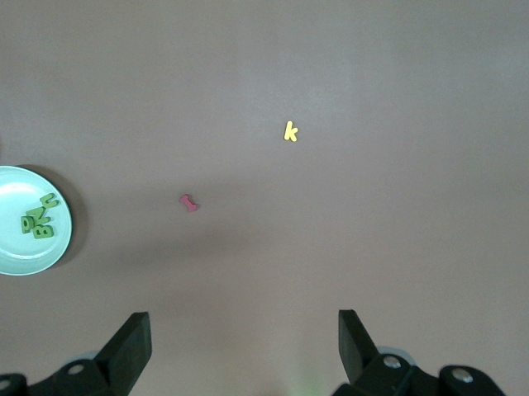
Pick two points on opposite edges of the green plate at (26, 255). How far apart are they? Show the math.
Real size ≈ 18.2 cm
Edges: (35, 173), (35, 272)
Size in pixels = 272 - 173 = 99 px
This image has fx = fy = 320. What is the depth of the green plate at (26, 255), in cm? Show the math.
Distance from the camera = focal length * real size / size in pixels = 320 * 18.2 / 99 = 58.8 cm
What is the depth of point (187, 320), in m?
0.638
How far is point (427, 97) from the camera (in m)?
0.583
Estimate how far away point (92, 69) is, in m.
0.542
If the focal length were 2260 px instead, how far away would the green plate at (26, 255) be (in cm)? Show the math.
Distance from the camera = focal length * real size / size in pixels = 2260 * 18.2 / 99 = 415.5 cm
